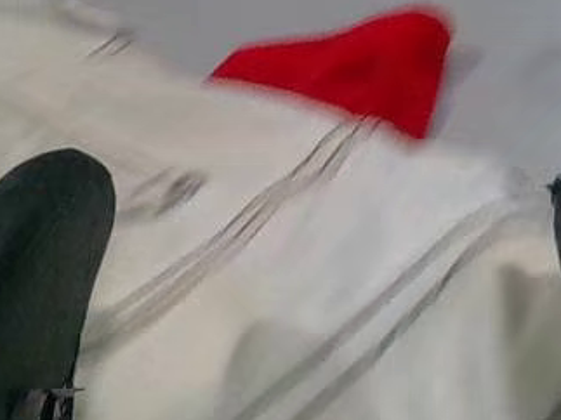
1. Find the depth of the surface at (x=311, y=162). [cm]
17.0 centimetres
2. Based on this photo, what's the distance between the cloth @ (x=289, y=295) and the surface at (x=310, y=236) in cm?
1.9 centimetres
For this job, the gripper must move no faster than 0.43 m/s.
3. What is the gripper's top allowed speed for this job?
0.43 m/s
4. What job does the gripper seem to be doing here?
Handling cloth, it seems
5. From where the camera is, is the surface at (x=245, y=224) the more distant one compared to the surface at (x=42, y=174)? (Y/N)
Y
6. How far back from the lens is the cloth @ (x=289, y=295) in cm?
12.7 centimetres
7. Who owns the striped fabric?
Can't tell from the photo
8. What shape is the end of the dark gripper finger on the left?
It has a smooth, rounded tip.
